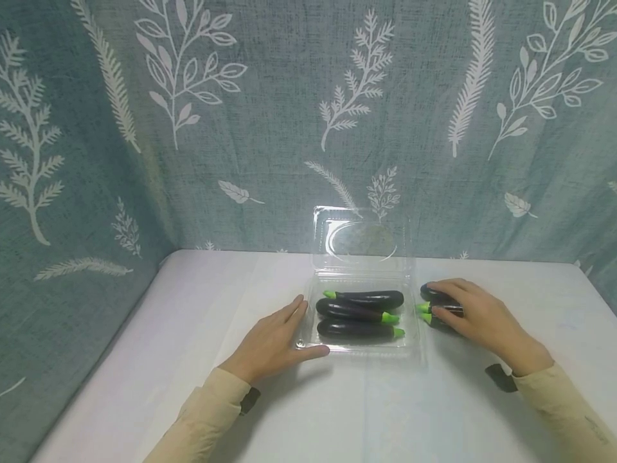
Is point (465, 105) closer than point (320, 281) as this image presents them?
Yes

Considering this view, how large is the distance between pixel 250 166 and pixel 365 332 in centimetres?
44.2

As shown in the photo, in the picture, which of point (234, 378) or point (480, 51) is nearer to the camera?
point (234, 378)

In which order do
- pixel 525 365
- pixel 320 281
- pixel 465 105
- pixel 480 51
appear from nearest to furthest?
pixel 525 365 → pixel 480 51 → pixel 465 105 → pixel 320 281

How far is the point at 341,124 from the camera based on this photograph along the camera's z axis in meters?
0.597

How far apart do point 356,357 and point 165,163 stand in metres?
0.566

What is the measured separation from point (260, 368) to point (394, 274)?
0.360 meters

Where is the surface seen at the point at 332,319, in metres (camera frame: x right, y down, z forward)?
(0.048, 0.188, 0.603)

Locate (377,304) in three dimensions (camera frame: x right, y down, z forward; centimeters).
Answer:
(13.8, 16.2, 61.0)

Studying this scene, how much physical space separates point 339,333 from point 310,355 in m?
0.102

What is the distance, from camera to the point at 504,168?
1.943 feet

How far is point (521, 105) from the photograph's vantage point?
0.524 m

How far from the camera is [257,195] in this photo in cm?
71.8

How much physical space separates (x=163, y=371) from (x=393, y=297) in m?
0.436

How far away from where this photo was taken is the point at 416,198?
2.186 ft

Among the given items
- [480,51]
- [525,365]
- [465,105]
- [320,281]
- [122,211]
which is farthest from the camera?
[320,281]

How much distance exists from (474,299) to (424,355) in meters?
0.175

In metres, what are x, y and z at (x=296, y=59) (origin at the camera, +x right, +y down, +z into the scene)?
(-0.020, -0.331, 0.549)

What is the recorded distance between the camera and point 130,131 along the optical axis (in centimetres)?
60.9

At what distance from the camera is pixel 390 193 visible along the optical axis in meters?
0.673

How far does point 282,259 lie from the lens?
2.500ft

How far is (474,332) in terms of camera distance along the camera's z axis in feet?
1.391

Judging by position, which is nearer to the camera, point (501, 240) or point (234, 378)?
point (234, 378)
